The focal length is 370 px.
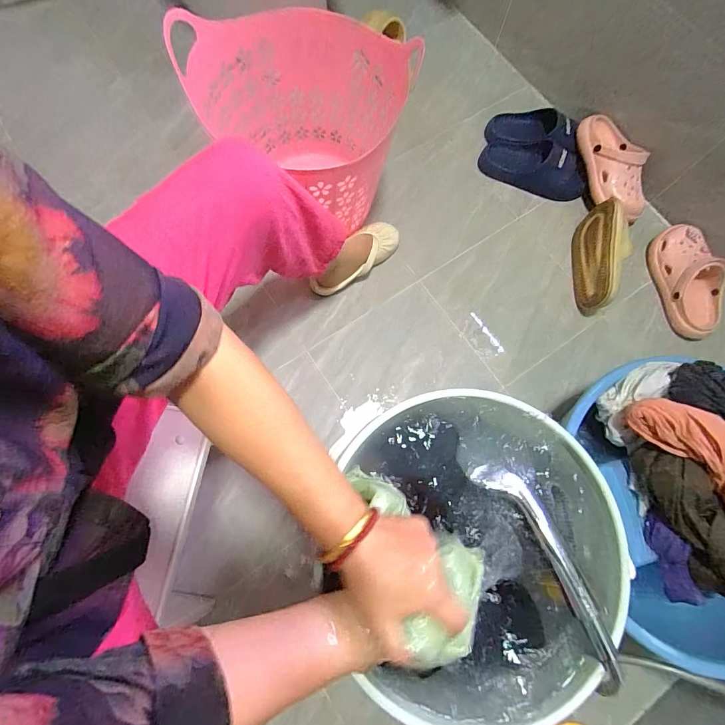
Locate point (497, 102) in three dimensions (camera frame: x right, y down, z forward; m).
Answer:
(0.374, -0.719, 1.032)

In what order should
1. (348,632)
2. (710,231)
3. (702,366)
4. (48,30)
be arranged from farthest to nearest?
(48,30)
(710,231)
(702,366)
(348,632)

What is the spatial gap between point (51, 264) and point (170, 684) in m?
0.255

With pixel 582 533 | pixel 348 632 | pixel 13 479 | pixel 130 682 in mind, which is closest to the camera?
pixel 13 479

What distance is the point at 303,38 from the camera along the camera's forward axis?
29.31 inches

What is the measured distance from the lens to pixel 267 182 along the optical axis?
16.38 inches

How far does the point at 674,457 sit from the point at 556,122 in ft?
2.906

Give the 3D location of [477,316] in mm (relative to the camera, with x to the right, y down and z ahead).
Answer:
(266, -106, 859)

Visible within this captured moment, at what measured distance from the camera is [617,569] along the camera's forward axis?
1.377 ft

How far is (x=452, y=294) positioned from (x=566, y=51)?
0.779 metres

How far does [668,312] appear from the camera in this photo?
2.905 ft

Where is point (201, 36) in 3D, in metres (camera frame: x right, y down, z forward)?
(-0.283, -0.574, 0.657)

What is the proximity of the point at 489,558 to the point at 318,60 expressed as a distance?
37.44 inches

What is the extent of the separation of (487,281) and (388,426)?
0.592 metres

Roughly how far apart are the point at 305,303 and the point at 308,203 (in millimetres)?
334

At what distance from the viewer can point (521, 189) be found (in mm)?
962

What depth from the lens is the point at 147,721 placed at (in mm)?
218

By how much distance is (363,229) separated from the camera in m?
0.850

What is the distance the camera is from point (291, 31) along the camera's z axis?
2.400 ft

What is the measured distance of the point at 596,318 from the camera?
2.865 feet

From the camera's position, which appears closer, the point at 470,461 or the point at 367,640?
the point at 367,640

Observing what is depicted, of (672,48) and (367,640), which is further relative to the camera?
(672,48)

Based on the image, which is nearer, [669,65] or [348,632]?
[348,632]
